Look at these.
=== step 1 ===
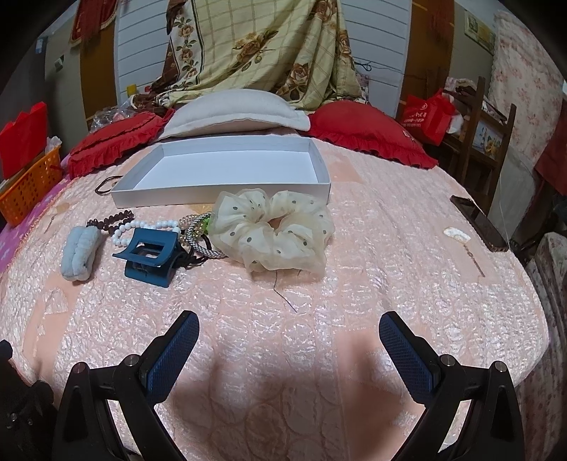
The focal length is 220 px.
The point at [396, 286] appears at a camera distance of eight inches.
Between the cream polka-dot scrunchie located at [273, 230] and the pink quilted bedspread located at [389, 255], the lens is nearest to the cream polka-dot scrunchie.
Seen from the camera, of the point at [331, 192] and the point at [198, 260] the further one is the point at [331, 192].
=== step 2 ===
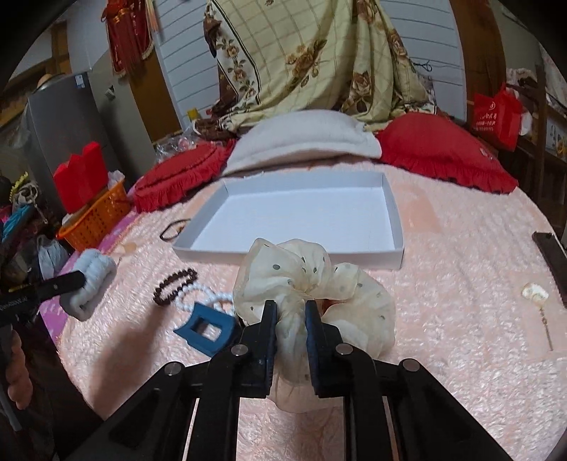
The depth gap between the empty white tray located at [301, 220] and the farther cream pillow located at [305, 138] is five inches.
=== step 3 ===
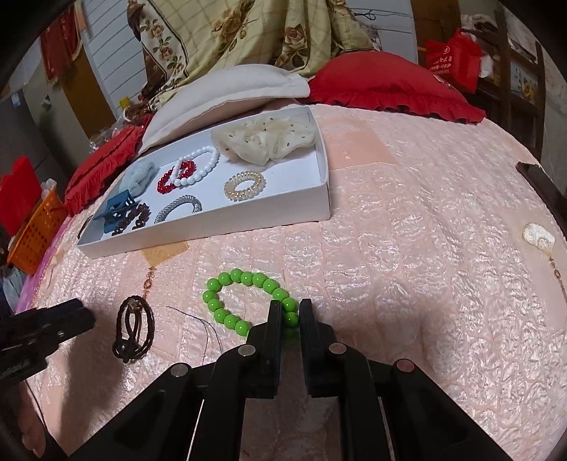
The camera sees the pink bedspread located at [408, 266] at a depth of five inches.
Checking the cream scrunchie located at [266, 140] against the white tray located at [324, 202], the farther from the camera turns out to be the cream scrunchie.
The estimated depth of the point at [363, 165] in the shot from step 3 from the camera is eight inches.
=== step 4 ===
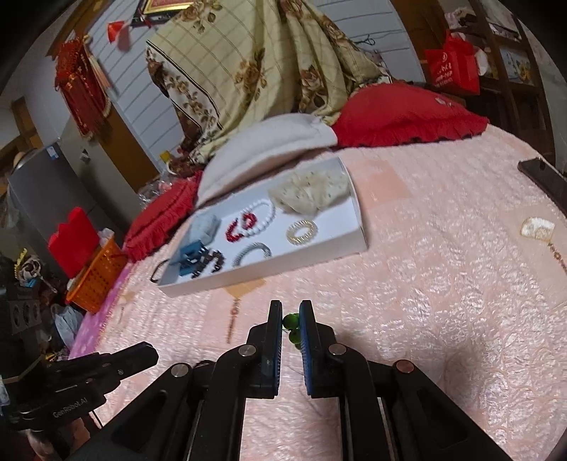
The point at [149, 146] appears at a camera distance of forty-five inches.
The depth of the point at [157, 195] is thirty-nine inches.
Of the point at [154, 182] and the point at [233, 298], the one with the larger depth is the point at [154, 182].
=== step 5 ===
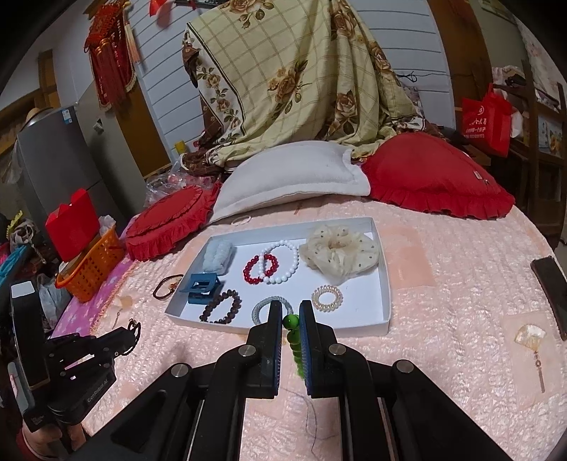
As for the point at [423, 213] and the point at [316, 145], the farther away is the point at [316, 145].
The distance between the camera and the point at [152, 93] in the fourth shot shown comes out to thirty-five inches.
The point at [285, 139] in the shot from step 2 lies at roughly nineteen inches from the camera.
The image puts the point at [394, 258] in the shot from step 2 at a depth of nine inches.
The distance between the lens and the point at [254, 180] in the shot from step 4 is twenty-one inches.
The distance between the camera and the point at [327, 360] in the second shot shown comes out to three inches.
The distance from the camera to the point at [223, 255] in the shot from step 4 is fourteen inches.
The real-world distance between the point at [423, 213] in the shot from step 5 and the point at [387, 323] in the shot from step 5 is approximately eleven inches.
